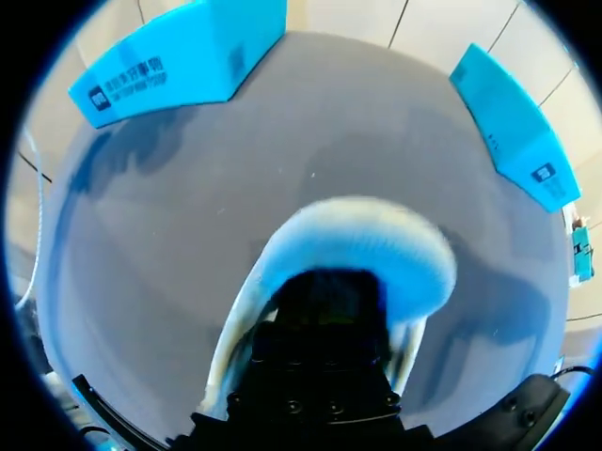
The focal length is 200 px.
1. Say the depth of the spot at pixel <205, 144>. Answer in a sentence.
Along the camera's viewing axis, the spot at pixel <205, 144> is 16.8 cm out.
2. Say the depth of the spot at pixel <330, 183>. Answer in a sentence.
Along the camera's viewing axis, the spot at pixel <330, 183> is 16.7 cm out.
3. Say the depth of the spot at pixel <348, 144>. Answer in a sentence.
Along the camera's viewing axis, the spot at pixel <348, 144> is 18.2 cm out.
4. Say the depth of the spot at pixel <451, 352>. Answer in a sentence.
Along the camera's viewing axis, the spot at pixel <451, 352> is 13.6 cm out.
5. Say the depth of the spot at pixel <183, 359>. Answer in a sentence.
Along the camera's viewing axis, the spot at pixel <183, 359> is 11.4 cm out.
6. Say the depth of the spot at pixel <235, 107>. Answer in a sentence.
Along the camera's viewing axis, the spot at pixel <235, 107> is 18.5 cm out.
